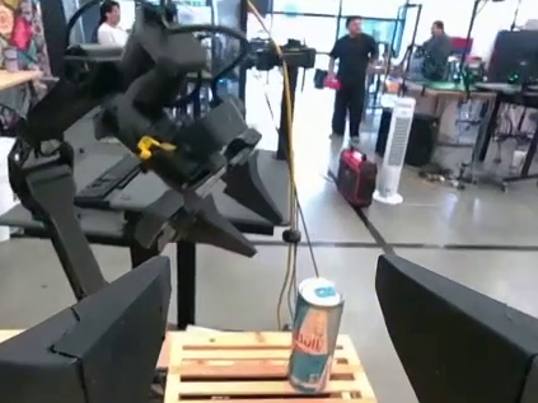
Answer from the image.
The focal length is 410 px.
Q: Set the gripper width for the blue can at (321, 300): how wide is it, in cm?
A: 5.0 cm.
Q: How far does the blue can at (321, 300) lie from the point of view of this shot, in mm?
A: 458 mm.
